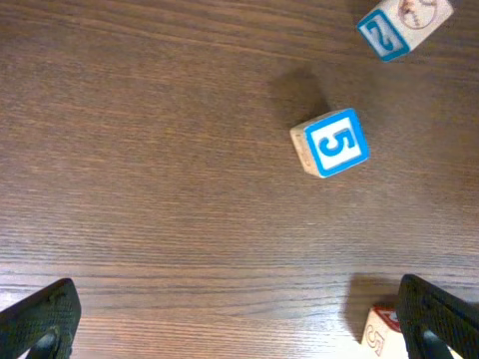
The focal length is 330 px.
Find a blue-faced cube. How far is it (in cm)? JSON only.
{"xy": [329, 140], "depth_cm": 17.5}
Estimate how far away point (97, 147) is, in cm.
19.4
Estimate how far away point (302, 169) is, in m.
0.21
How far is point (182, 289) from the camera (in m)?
0.21
